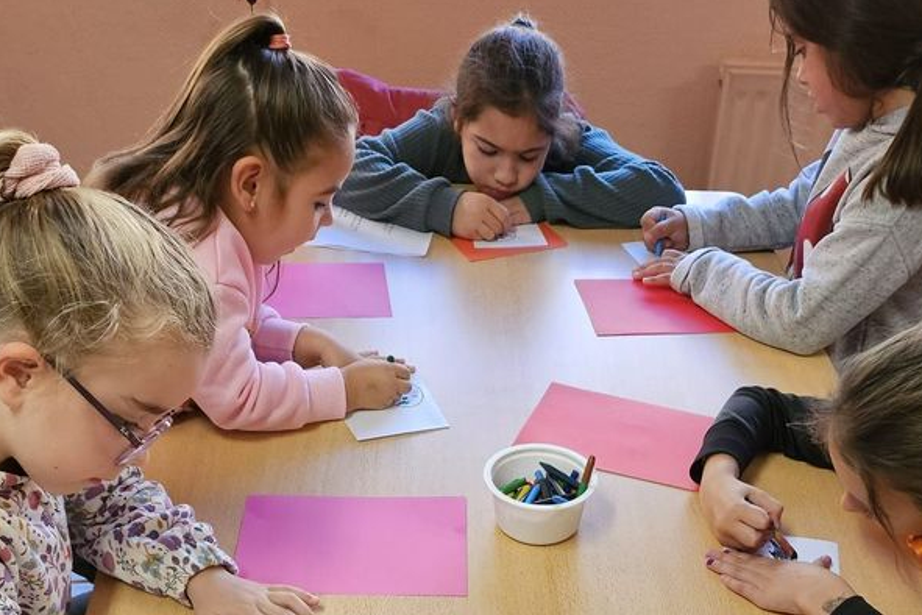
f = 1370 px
How wide must the gripper open to fit around the bowl of crayons @ (539, 490)? Answer in meters. Tell me briefly.

Around 0.10 m across.

Depth reading at the bowl of crayons @ (539, 490)? Answer in meters. Tell me briefly.

Roughly 1.29 m from the viewpoint.

Quick one: depth of the girl with ponytail @ (253, 217)? Answer in meters. Answer in a sentence.

The depth is 1.48 m.

